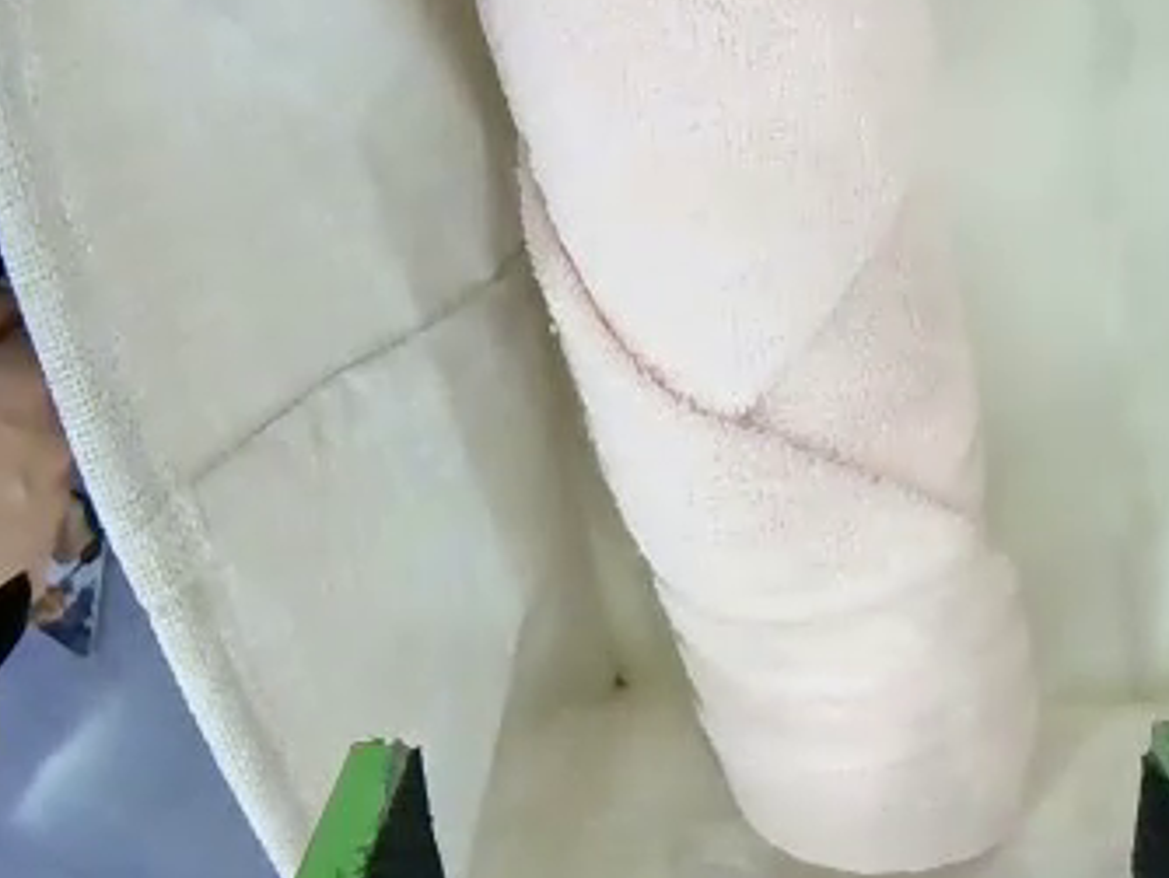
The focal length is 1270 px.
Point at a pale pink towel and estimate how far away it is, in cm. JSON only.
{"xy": [705, 8], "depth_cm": 18.3}
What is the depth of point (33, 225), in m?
0.159
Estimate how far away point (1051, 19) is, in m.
0.239
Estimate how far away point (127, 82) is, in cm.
17.1
